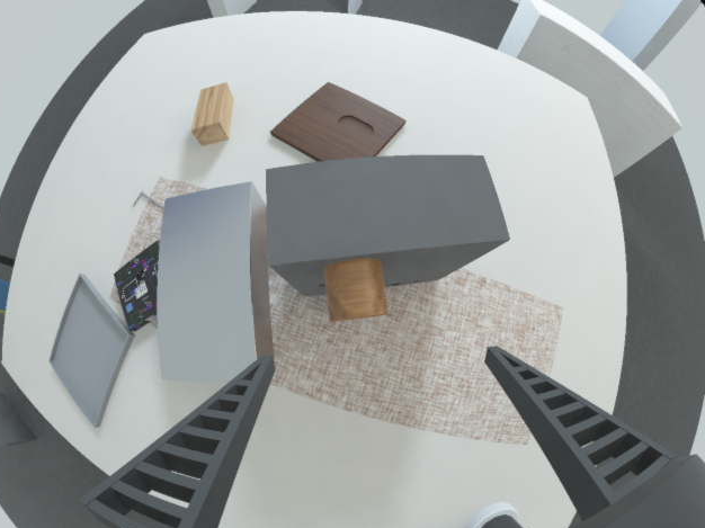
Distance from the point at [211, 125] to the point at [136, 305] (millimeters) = 285
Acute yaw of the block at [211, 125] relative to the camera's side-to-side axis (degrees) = 82
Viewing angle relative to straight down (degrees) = 13
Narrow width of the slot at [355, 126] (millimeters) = 33
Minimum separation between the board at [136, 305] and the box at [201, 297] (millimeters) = 7
